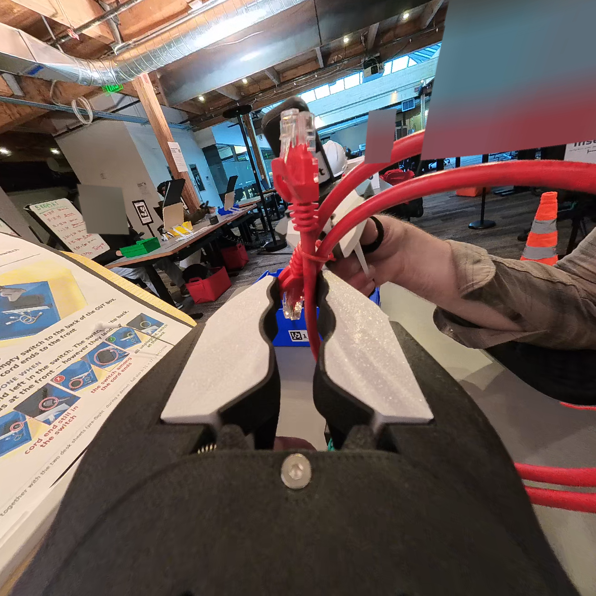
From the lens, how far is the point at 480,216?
9.980ft

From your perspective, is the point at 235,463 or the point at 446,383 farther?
the point at 446,383

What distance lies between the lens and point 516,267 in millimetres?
289

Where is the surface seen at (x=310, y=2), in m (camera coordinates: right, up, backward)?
(0.158, 3.721, -3.144)

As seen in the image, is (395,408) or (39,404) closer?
(395,408)

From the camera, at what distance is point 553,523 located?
22.0cm

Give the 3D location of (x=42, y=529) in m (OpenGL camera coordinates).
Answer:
(-0.161, -0.145, -0.157)

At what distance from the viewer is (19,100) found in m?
3.409

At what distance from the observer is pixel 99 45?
11.495 ft

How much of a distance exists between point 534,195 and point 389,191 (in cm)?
451.2

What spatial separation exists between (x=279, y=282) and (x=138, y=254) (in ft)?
8.788

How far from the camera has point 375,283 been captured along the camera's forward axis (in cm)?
27.4

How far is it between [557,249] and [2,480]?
2.917 m

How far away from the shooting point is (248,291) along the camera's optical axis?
110mm

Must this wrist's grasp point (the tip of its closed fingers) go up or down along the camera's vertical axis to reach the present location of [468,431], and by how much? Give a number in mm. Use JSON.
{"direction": "down", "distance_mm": 42}

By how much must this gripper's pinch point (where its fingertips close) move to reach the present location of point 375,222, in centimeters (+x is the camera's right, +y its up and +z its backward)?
(7.2, 6.0, -9.0)

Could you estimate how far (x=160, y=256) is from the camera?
6.971 feet

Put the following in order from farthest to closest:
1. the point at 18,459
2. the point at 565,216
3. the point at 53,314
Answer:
the point at 565,216
the point at 53,314
the point at 18,459

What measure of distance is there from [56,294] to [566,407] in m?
0.603

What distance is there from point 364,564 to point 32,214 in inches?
68.70

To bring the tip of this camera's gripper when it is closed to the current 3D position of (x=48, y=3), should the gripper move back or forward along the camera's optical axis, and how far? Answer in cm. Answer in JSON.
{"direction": "forward", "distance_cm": 242.5}

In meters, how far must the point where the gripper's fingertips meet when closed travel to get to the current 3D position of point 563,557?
0.314

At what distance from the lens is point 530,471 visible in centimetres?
10.4

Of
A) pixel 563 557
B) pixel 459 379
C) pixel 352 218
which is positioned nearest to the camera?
pixel 352 218

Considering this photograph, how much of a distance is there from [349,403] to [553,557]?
41 millimetres

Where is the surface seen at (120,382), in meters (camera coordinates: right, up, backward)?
(-0.173, -0.083, -0.244)

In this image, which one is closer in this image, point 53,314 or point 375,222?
point 375,222
